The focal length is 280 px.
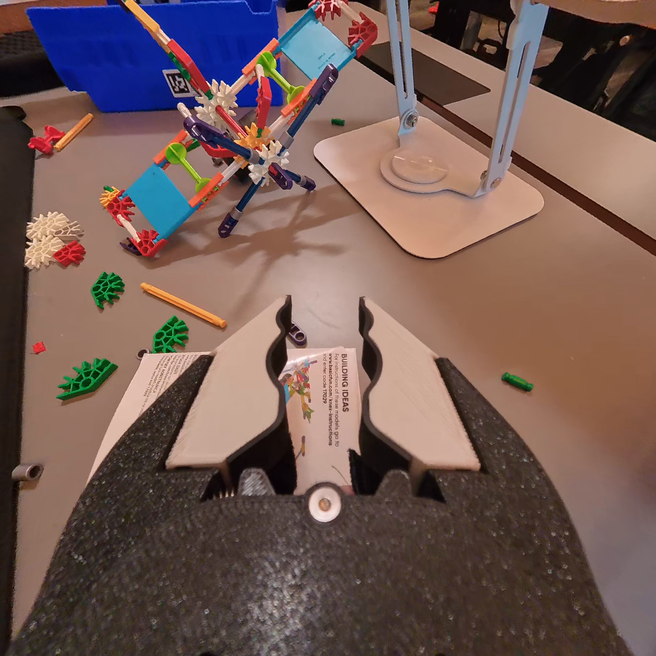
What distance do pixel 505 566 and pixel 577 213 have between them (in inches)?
13.80

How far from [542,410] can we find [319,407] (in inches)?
5.71

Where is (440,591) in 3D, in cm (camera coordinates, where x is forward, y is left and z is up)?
(4.1, -1.7, -4.0)

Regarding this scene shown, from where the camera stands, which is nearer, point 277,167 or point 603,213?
point 277,167

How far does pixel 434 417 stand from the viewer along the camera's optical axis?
73mm

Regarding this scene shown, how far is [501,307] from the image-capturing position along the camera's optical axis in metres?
0.22

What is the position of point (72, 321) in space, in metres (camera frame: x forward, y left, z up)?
(0.222, 0.206, 0.005)

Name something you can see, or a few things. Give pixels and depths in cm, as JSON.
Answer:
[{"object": "table", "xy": [461, 319], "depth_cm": 21.5}, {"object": "orange rod", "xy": [182, 304], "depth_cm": 22.1}, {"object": "printed leaflet", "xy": [319, 390], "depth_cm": 17.5}, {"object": "colourful built model", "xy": [230, 142], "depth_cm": 18.6}]

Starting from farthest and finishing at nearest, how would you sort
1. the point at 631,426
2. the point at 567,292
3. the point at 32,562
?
the point at 567,292 > the point at 631,426 > the point at 32,562

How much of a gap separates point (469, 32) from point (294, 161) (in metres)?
2.68

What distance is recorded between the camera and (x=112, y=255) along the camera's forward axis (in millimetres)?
257

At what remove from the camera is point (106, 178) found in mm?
319

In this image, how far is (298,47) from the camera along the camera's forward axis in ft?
0.76

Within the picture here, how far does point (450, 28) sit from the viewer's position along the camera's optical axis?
6.163 feet

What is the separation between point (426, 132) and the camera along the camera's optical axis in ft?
1.12

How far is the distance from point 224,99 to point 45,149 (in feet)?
0.92

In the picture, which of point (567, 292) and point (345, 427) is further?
point (567, 292)

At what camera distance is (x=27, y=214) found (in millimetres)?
280
